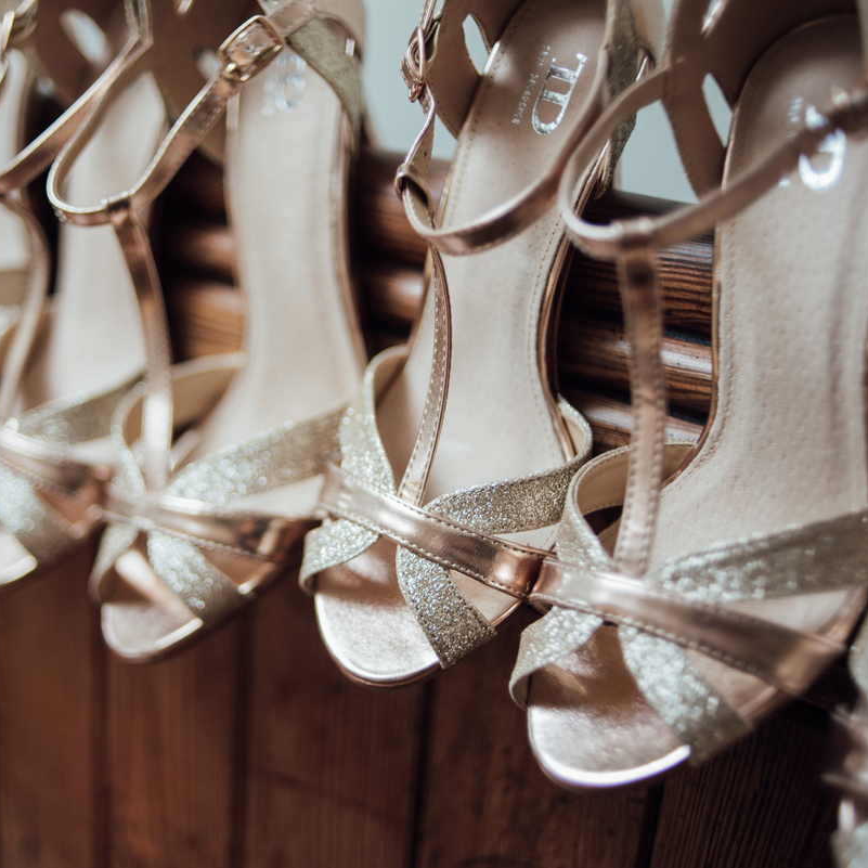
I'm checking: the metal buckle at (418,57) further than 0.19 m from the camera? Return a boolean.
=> True
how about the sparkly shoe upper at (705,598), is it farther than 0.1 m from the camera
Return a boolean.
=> True
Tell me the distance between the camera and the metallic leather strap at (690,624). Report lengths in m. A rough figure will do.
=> 0.31 m.
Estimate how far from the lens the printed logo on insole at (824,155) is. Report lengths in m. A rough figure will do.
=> 0.33 m.
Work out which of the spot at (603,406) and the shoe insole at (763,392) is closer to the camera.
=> The shoe insole at (763,392).
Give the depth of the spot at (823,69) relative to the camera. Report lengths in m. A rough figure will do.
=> 0.34 m.
